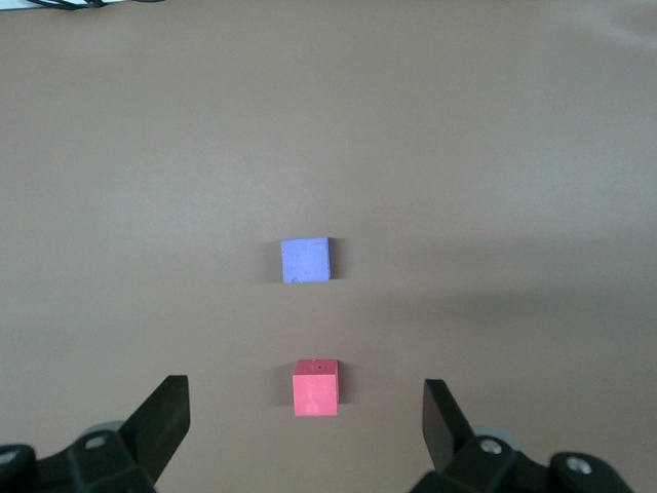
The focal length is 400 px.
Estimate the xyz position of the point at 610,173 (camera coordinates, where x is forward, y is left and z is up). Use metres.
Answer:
(0.568, -0.401, 0.112)

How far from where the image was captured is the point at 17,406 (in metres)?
0.631

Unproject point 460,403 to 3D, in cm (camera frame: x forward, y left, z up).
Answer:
(60.1, -19.5, -23.1)

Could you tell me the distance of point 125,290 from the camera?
611mm

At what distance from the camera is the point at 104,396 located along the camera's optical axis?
625 mm

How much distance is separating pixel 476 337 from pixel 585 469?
0.529 metres

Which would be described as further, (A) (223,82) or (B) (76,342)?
(B) (76,342)

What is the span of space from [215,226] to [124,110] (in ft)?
0.722

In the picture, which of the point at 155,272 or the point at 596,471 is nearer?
the point at 596,471

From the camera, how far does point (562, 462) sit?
98 millimetres

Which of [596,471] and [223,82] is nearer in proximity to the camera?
[596,471]

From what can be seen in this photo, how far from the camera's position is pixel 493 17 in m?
0.560

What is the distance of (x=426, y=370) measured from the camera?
23.61 inches

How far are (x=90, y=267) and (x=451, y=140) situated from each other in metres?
0.577

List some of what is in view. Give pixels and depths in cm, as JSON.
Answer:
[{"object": "red cube", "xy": [315, 388], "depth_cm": 54.8}, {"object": "purple cube", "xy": [305, 260], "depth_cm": 53.3}]

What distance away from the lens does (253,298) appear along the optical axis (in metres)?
0.604

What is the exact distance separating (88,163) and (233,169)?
0.734 feet

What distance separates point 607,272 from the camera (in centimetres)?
57.8
